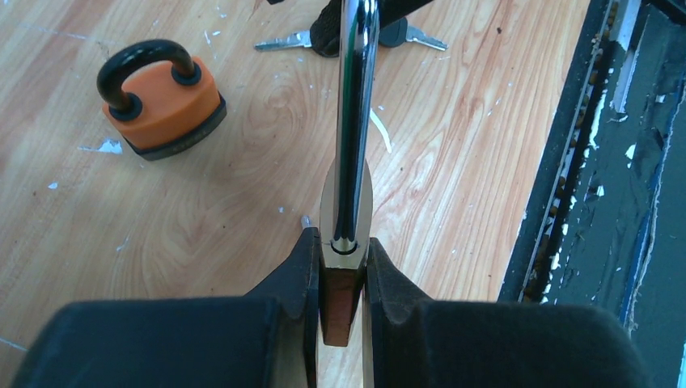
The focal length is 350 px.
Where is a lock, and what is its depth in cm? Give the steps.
Position in the image: (165, 104)
Endpoints: (114, 126), (204, 66)
Size in pixels = √((204 - 114)² + (126 - 66)²) = 108 px
Actual size ≈ 4.1 cm
Distance = focal length · actual size / size in pixels = 350 · 4.1 / 108 = 13.3 cm
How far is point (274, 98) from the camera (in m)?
0.188
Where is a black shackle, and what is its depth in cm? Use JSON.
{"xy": [153, 50], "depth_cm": 10.9}
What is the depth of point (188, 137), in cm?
16.1
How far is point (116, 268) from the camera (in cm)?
15.9
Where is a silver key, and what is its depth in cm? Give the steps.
Position in the image: (296, 40)
Endpoints: (255, 44), (309, 38)
Size in pixels = √((309 - 255)² + (44 - 38)²) = 54 px
Actual size ≈ 3.0 cm
Distance = focal length · actual size / size in pixels = 350 · 3.0 / 54 = 19.4 cm
